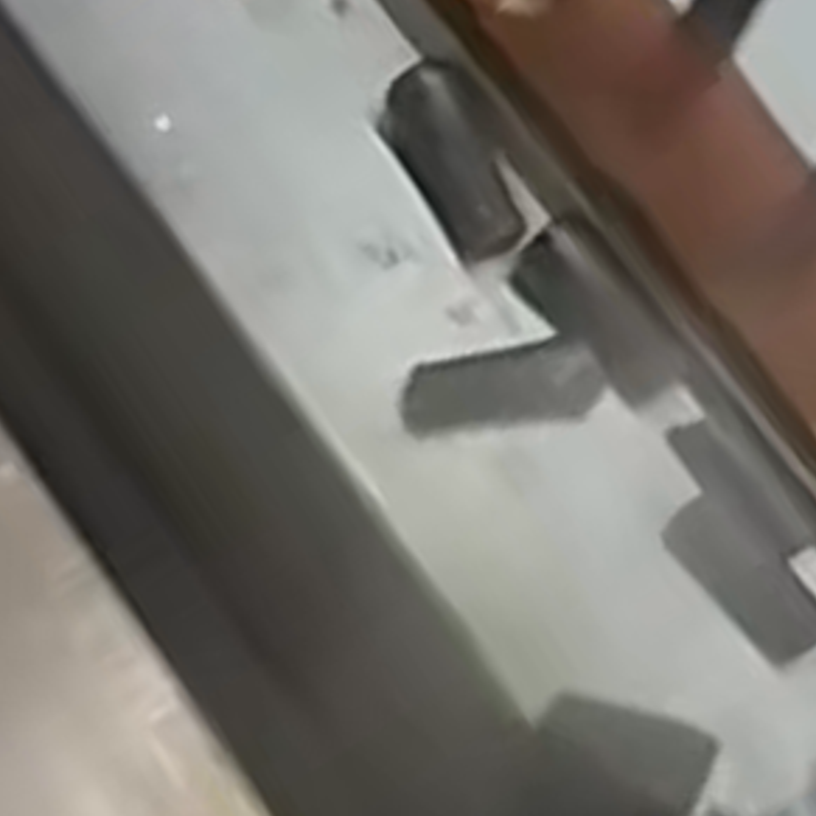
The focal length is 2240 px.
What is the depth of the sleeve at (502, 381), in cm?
57.7
